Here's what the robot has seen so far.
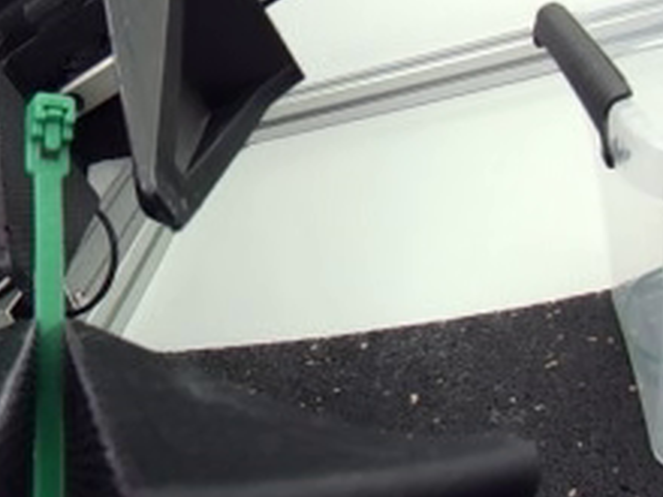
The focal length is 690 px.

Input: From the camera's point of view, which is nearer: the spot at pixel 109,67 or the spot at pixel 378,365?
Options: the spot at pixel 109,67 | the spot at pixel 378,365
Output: the spot at pixel 109,67
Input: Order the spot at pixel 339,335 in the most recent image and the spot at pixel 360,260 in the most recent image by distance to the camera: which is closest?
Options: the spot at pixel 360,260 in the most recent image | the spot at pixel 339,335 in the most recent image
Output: the spot at pixel 339,335 in the most recent image
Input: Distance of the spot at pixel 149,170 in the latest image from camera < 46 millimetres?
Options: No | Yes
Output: No
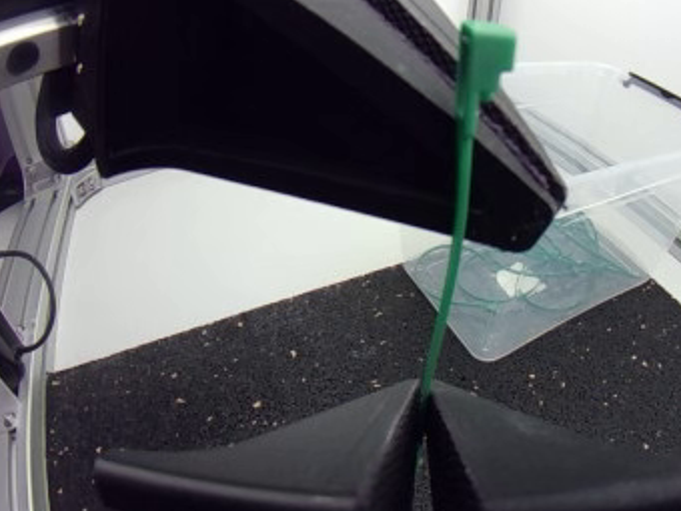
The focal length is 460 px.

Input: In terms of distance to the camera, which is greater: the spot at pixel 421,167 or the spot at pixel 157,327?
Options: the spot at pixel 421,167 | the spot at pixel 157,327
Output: the spot at pixel 157,327
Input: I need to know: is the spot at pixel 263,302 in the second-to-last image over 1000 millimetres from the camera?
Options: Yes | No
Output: No
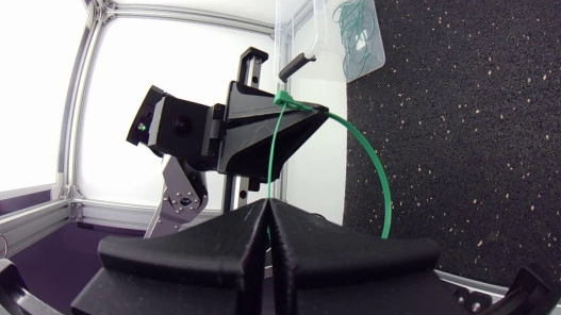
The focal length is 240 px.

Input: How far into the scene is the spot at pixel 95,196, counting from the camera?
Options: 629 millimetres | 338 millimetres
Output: 629 millimetres
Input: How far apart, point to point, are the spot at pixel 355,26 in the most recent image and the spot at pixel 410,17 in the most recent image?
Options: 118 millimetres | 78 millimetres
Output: 118 millimetres
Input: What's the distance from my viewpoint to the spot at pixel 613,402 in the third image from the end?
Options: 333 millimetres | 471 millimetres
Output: 333 millimetres
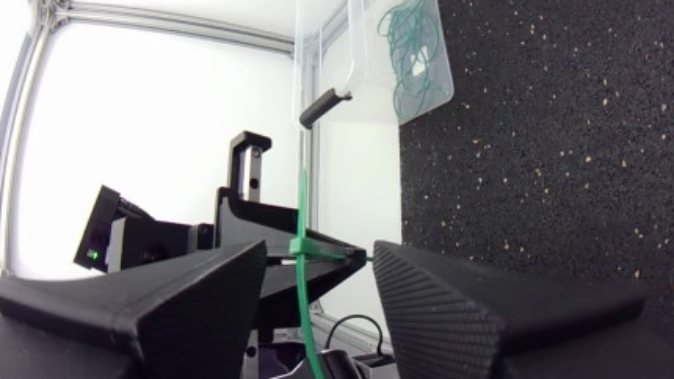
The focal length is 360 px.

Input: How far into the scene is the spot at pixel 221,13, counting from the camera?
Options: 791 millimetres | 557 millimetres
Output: 791 millimetres
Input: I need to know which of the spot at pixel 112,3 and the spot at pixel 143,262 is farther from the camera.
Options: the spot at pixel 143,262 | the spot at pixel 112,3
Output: the spot at pixel 112,3
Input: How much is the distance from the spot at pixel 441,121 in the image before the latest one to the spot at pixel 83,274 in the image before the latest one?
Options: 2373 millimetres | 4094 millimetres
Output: 2373 millimetres
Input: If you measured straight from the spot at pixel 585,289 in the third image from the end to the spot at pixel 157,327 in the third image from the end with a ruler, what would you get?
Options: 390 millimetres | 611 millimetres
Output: 390 millimetres
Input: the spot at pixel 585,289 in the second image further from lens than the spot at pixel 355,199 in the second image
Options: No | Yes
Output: Yes
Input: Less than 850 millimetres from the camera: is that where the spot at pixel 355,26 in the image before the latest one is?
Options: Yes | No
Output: Yes
